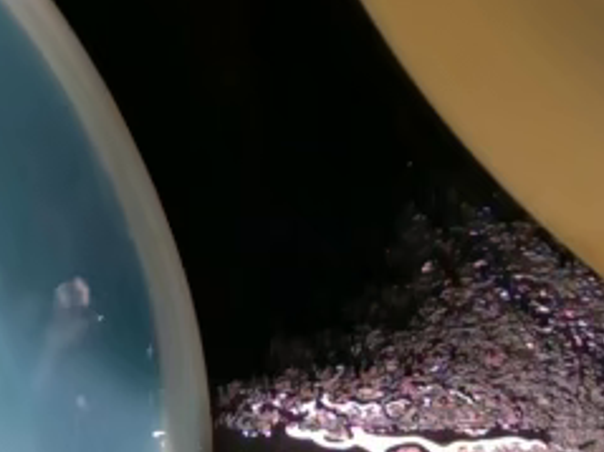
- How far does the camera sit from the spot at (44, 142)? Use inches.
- About 3.8 inches from the camera.
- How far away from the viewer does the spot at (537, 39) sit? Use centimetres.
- Maybe 8.8 centimetres.
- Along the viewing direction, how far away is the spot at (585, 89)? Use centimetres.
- That's 8.9 centimetres.
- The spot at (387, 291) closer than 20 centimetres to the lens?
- Yep
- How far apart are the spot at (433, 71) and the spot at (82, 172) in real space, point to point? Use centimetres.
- It comes to 4.2 centimetres.
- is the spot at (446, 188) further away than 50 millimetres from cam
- Yep
